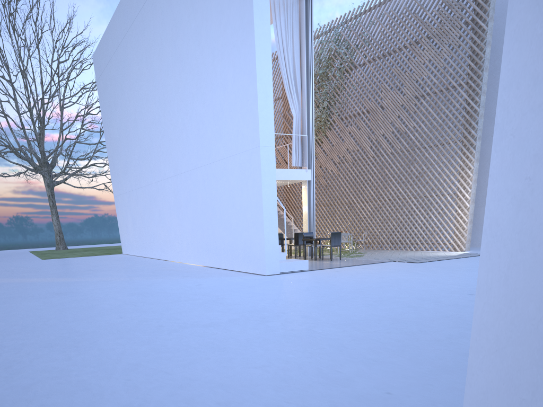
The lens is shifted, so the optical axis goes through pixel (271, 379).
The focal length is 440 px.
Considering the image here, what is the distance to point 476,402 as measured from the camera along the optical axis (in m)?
0.73

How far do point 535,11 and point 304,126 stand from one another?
7.41m

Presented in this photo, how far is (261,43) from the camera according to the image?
4.47 metres

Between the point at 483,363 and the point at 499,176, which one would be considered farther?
the point at 483,363

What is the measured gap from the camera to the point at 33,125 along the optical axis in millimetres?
13405

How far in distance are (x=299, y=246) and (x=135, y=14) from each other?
456cm

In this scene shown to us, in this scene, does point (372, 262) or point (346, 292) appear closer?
point (346, 292)

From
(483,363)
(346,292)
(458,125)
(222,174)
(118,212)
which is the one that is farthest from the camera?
(118,212)

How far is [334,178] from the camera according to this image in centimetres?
908

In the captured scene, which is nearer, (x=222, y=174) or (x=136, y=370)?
(x=136, y=370)

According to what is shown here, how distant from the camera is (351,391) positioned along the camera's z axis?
1.60 m

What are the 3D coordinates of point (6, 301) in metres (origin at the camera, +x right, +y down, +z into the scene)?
(-2.53, -0.74, 4.17)

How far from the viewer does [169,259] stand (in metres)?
8.21

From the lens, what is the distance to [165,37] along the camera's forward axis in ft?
20.7

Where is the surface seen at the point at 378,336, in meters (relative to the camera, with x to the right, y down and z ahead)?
(0.57, -0.22, 2.32)

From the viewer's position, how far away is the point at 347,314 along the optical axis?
2.91 metres

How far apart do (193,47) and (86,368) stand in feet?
18.1

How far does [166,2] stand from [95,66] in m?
5.08

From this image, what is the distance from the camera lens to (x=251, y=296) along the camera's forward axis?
381 centimetres

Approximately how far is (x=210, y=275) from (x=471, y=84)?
496 cm

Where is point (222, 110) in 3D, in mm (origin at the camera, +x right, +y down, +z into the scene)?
(-596, -3263, 5302)

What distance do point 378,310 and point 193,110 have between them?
4784mm

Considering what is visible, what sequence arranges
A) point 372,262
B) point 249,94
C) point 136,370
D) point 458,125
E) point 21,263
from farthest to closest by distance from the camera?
1. point 21,263
2. point 458,125
3. point 372,262
4. point 249,94
5. point 136,370
